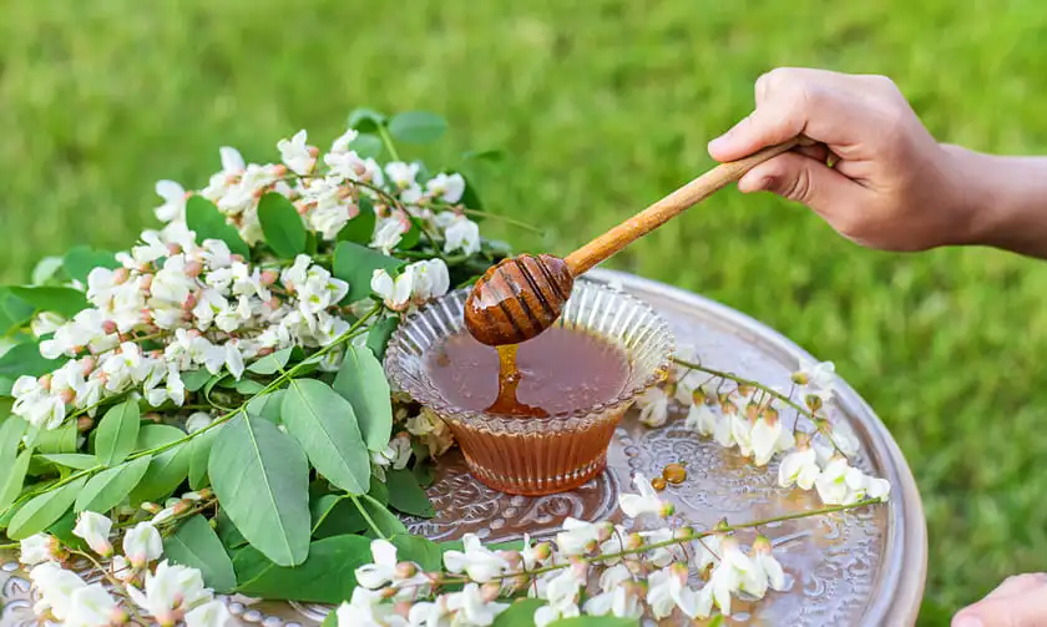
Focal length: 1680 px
the wooden honey dipper near x=552, y=277 length	14cm
the fluted glass bowl rim near x=515, y=421 actual length	10cm
grip width for the glass bowl near x=547, y=435	10cm
object width the white flower cluster near x=177, y=324	7cm
the white flower cluster near x=177, y=324 camera depth	64cm
